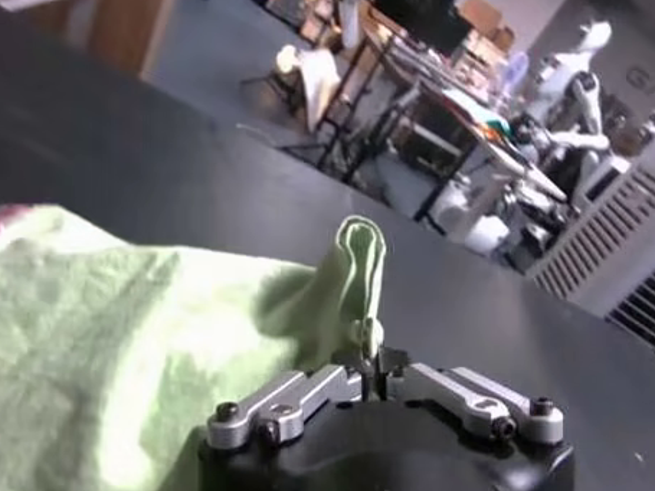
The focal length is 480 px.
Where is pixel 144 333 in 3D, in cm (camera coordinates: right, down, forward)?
(-10.4, 5.0, 27.4)

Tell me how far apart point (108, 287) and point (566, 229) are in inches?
65.88

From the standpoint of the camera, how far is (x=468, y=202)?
2964mm

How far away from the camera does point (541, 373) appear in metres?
0.550

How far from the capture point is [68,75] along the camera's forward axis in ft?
1.624

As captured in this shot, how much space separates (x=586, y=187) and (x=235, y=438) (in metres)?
2.151

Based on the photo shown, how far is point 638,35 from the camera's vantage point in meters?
6.328

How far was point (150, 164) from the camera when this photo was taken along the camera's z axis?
0.452 meters

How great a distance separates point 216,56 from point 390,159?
1527 millimetres

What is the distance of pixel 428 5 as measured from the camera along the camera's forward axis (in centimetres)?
203.2

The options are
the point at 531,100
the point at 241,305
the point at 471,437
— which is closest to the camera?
the point at 471,437

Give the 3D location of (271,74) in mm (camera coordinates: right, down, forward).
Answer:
(-423, -1299, 3606)

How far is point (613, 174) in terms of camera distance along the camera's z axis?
1899 millimetres

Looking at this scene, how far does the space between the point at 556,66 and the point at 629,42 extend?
5111mm

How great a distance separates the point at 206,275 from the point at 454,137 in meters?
3.988

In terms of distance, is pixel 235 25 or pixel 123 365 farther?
pixel 235 25

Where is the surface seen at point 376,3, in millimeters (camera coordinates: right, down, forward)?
(224, -1099, 2130)

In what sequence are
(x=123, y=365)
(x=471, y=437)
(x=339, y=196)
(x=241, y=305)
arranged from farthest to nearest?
(x=339, y=196) > (x=241, y=305) > (x=123, y=365) > (x=471, y=437)

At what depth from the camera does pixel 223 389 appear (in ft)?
0.904

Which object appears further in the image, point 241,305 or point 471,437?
point 241,305

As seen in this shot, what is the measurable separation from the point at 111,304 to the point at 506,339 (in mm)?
455

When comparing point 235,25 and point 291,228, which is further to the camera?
point 235,25

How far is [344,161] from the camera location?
8.729 ft
